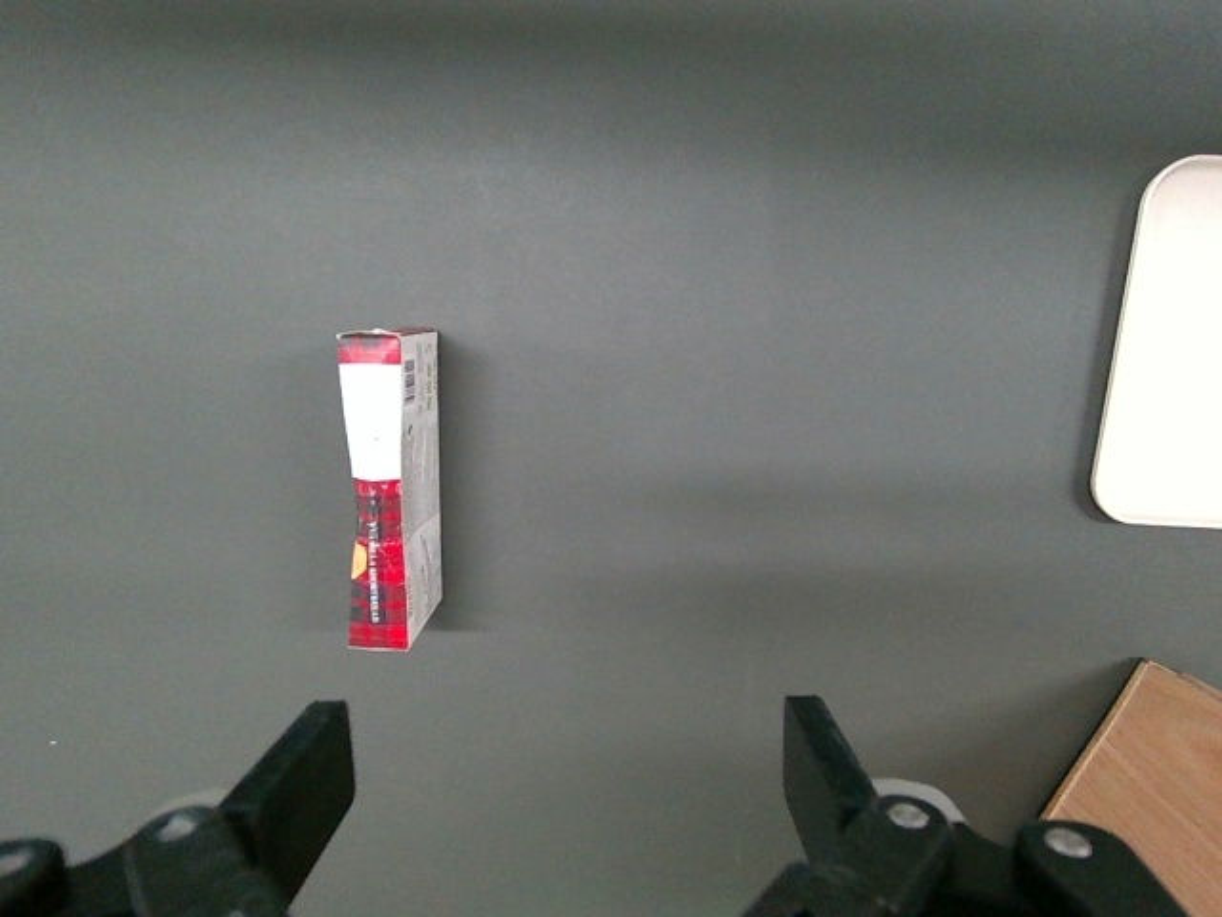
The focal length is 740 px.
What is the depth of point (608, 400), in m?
0.53
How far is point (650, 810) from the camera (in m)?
0.60
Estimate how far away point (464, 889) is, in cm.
60.9
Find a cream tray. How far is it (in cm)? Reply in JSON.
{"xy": [1169, 344], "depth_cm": 52.5}
